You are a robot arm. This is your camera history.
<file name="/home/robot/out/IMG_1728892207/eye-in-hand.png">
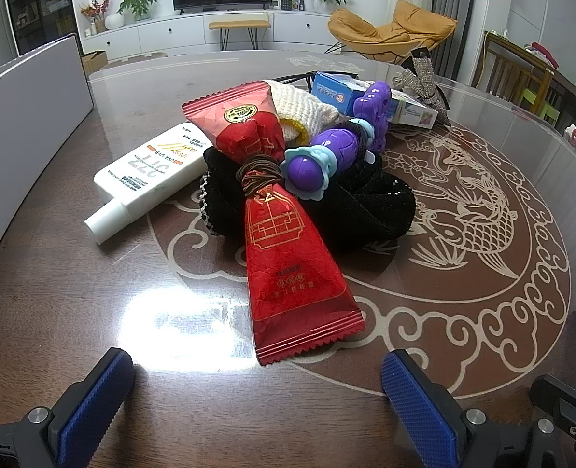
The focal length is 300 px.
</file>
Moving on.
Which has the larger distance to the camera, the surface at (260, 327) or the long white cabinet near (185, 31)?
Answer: The long white cabinet near (185, 31) lies farther out.
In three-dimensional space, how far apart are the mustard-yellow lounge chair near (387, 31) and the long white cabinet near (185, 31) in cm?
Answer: The distance is about 174.1cm.
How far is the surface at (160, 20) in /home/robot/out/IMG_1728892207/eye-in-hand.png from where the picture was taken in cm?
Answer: Somewhere near 203.2cm.
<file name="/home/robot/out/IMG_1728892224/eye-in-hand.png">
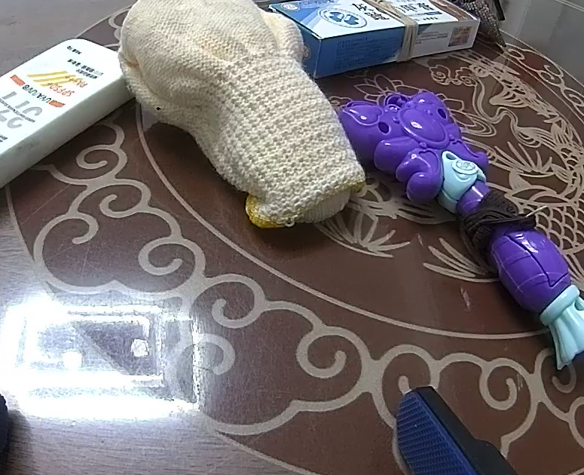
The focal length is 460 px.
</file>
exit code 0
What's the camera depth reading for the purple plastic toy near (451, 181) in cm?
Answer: Estimated at 17.0cm.
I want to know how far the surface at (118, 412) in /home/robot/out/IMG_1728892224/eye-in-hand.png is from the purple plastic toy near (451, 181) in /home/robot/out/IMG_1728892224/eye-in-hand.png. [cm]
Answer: Close to 14.1cm.
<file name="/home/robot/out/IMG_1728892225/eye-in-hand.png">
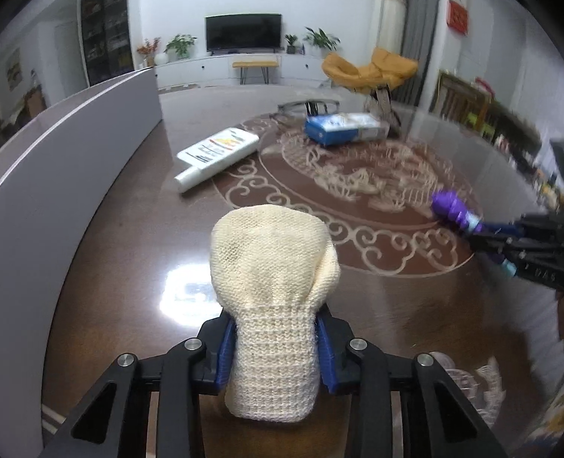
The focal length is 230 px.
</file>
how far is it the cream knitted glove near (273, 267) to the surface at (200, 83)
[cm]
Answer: About 305.6cm, straight-line.
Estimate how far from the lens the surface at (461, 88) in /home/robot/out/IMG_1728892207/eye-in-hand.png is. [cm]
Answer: Roughly 50.4cm.
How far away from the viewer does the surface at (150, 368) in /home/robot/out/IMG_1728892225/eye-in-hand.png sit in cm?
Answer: That's 6.0cm.
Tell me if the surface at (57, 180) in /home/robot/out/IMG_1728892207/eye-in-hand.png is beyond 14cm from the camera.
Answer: Yep.
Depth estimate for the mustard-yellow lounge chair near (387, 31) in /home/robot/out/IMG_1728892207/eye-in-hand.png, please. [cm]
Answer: Estimated at 178.4cm.
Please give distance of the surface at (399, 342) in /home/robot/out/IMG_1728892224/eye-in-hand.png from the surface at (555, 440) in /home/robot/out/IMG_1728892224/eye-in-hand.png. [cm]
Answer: Around 7.1cm, point to point.
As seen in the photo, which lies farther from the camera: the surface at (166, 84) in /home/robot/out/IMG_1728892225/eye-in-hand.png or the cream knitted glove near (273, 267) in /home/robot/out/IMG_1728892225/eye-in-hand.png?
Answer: The surface at (166, 84) in /home/robot/out/IMG_1728892225/eye-in-hand.png lies farther out.
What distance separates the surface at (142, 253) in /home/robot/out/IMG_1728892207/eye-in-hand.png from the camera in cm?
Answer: The depth is 15.6cm.
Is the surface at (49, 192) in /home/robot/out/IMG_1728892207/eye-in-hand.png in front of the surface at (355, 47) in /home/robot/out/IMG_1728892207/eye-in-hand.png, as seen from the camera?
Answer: Yep.
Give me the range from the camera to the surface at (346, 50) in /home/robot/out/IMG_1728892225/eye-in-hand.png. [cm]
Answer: That's 225.6cm.
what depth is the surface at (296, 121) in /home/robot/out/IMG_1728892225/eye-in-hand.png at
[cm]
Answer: 34.5cm, roughly.
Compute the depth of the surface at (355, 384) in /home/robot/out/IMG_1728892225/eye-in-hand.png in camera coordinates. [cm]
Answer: Looks like 5.9cm.
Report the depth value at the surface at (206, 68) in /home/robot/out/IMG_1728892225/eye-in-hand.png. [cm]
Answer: Depth: 219.3cm.
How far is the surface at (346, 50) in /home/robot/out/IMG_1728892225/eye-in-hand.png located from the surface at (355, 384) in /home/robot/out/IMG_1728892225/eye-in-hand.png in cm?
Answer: Just about 336.6cm.
